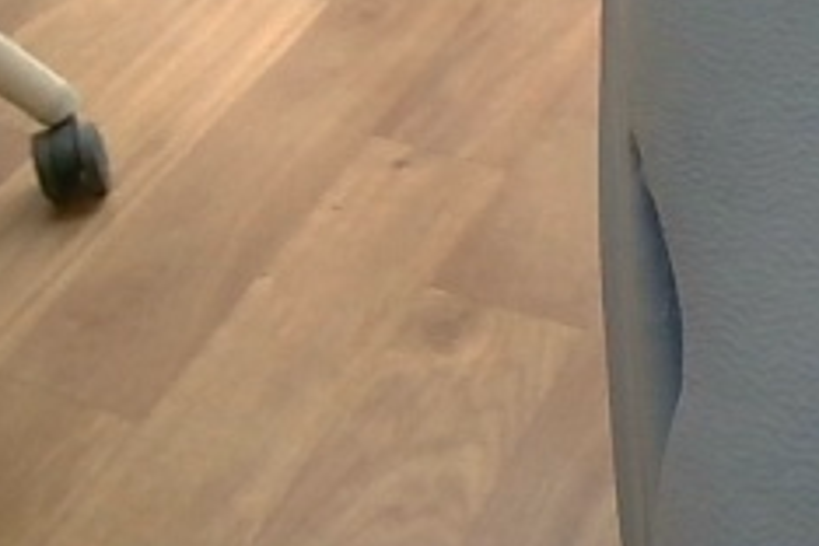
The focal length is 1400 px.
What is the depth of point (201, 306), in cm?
87.2
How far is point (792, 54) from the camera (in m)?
0.078
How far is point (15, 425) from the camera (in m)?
0.814
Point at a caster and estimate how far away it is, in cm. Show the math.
Position in the image: (64, 155)
Opposite edges: (60, 123), (84, 208)
Apparent size = √((84 - 60)² + (208 - 123)²) = 88 px
Real size ≈ 5.9 cm
Distance from the camera = focal length × real size / apparent size = 1400 × 5.9 / 88 = 93.9 cm
